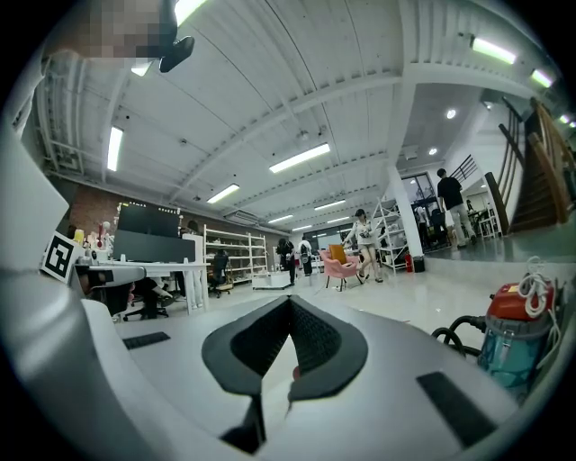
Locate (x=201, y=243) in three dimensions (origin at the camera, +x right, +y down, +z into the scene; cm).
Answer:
(-104.3, 16.1, 143.2)

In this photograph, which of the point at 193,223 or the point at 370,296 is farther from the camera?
the point at 193,223

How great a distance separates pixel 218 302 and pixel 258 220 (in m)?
4.040

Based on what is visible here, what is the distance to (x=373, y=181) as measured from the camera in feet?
13.757

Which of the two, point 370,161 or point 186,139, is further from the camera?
point 370,161

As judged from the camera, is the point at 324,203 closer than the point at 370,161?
No

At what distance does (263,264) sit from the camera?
227.79 inches

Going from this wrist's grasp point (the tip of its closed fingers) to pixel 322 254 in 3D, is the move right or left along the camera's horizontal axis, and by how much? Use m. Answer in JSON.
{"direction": "right", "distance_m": 0.742}

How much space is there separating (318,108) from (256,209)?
4.318 m

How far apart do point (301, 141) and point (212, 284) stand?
3950 millimetres

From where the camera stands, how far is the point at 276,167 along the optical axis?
254.6cm

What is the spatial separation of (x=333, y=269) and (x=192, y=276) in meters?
2.694

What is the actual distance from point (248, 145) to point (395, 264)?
14.796ft

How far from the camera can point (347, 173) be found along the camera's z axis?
12.141 feet

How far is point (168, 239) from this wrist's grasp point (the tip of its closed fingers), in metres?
1.549

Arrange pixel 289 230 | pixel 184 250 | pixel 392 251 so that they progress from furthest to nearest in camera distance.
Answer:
pixel 289 230, pixel 392 251, pixel 184 250

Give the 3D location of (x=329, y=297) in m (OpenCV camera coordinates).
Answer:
(0.681, 1.154, 2.131)

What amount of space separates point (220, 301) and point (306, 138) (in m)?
3.500

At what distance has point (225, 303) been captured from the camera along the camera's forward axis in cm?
232.3

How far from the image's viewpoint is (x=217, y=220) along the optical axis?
5052 millimetres

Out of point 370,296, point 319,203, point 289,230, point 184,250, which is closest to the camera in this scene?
point 184,250

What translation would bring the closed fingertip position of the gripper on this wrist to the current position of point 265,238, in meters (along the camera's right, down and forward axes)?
(-1.104, 0.317, 5.918)

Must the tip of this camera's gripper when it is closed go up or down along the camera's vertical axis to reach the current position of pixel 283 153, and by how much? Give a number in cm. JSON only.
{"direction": "up", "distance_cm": 171.0}

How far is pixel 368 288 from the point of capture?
220.3 centimetres

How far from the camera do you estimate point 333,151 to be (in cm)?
279.1

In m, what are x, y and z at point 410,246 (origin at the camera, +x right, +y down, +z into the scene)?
(2.832, 0.383, 2.556)

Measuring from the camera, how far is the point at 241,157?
2649 mm
